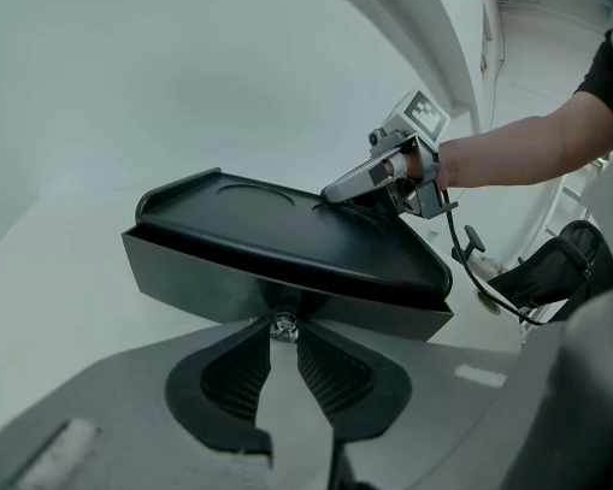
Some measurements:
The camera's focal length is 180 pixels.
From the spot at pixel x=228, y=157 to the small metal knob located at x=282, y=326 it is 37cm.
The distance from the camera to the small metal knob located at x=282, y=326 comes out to 11cm.
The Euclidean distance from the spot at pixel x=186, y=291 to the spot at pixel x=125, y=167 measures 32cm.
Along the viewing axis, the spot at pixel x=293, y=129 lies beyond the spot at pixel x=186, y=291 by 27cm.
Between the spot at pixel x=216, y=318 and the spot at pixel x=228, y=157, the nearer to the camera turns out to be the spot at pixel x=216, y=318.
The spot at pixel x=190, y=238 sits 11cm from the camera.
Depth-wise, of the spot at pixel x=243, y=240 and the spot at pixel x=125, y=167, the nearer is the spot at pixel x=243, y=240.
